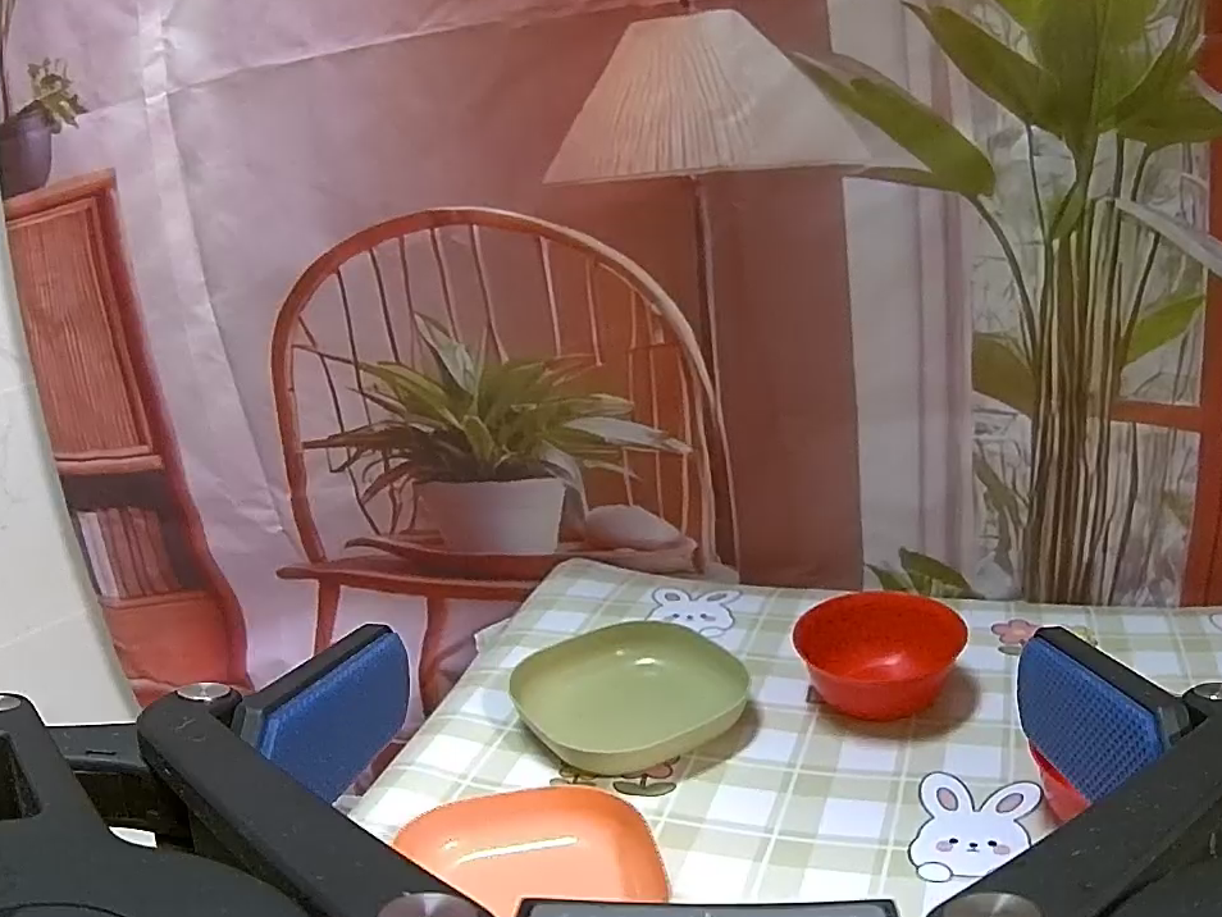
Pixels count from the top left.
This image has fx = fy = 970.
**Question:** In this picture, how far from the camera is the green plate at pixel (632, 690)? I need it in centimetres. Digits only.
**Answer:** 63.1

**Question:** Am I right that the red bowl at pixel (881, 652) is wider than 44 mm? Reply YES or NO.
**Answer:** YES

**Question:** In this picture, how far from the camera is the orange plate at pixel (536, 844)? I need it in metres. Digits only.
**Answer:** 0.465

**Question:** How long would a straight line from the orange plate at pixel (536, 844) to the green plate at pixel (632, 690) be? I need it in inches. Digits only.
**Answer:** 6.9

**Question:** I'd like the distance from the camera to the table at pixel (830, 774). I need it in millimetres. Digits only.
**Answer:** 547

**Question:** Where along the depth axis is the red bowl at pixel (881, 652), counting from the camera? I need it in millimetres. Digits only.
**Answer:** 634

